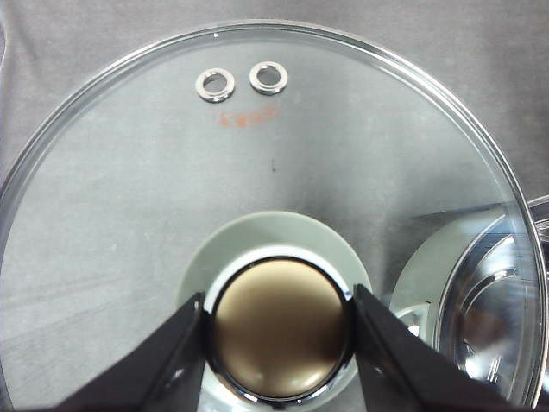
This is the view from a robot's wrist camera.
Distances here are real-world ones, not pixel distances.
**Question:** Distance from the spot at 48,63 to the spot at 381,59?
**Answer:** Approx. 0.462 m

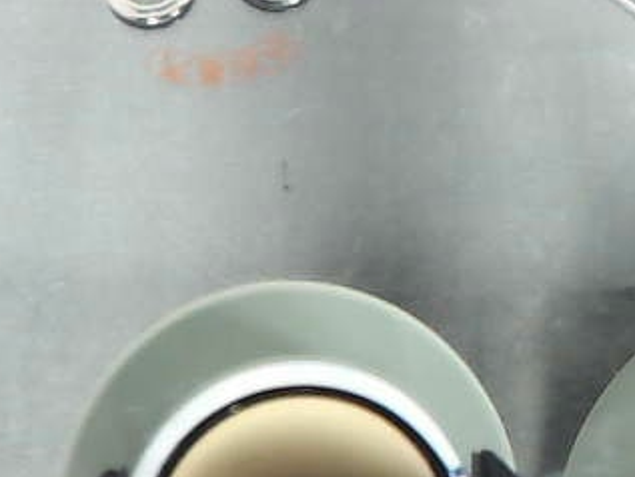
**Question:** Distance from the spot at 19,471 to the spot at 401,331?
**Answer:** Approx. 0.210 m

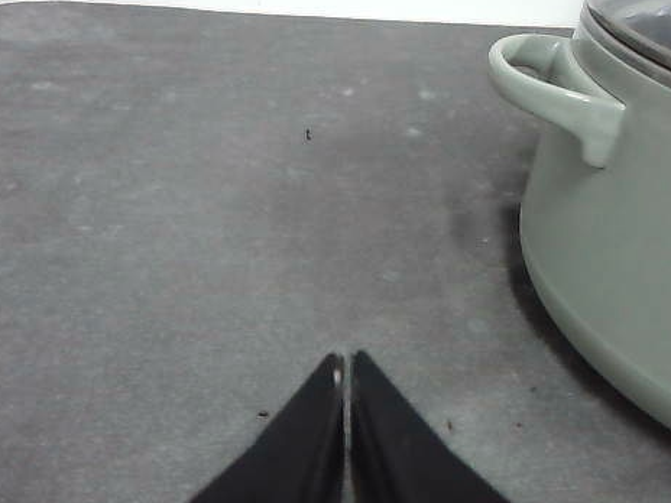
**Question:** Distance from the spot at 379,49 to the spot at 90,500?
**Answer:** Approx. 0.500 m

